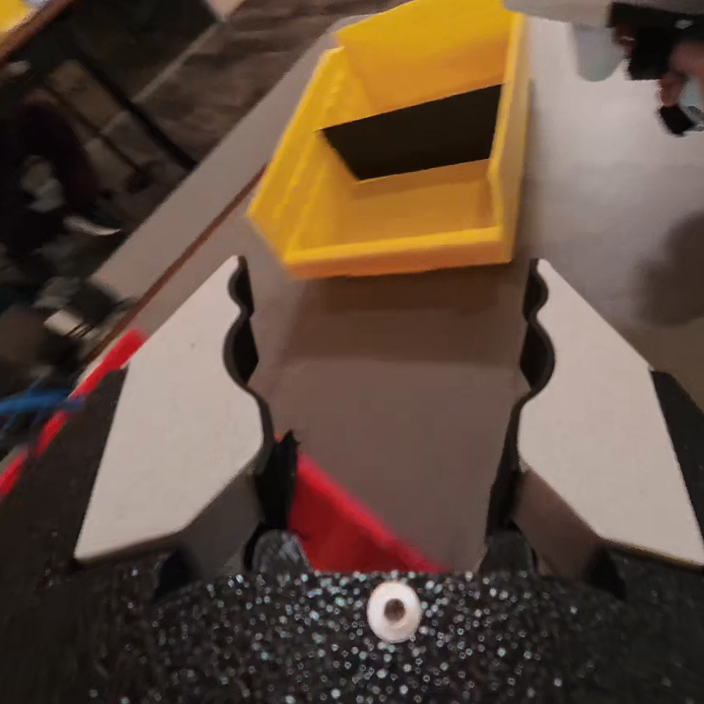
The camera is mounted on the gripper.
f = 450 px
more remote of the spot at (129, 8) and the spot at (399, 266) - The spot at (129, 8).
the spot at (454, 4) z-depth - 0.40 metres.
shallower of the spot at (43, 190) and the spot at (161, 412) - The spot at (161, 412).
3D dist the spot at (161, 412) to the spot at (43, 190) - 2.68 metres.
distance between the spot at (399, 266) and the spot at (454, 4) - 0.28 metres.
